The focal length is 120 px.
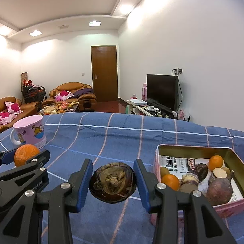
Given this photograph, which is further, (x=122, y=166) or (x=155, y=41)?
(x=155, y=41)

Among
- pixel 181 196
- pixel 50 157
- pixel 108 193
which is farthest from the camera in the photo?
pixel 50 157

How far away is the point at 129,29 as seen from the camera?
2.74m

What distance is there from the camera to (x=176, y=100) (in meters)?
1.45

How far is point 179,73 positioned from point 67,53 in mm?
3752

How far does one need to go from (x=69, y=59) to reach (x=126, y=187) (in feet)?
14.84

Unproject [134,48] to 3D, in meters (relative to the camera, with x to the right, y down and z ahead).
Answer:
(0.342, -1.880, 2.739)

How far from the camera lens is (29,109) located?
246.0cm

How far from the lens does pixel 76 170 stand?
0.23 meters

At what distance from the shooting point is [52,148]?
29.8 centimetres

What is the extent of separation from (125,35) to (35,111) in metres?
3.37

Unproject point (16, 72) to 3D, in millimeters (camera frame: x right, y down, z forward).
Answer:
(-3580, -1837, 2855)

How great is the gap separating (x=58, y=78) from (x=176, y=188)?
14.744ft

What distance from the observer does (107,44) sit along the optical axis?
381.6 cm

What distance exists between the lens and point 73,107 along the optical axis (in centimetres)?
202.7

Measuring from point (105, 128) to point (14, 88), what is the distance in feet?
14.57

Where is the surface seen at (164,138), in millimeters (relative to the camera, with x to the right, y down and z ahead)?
(105, 38, 287)

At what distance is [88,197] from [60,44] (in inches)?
186.46

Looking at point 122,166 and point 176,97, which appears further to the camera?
point 176,97

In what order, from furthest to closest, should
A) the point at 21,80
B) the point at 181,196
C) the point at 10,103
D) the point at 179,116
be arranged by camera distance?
the point at 21,80 → the point at 10,103 → the point at 179,116 → the point at 181,196

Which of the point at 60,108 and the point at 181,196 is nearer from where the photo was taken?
the point at 181,196

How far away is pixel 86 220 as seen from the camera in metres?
0.13

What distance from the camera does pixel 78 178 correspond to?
82 millimetres
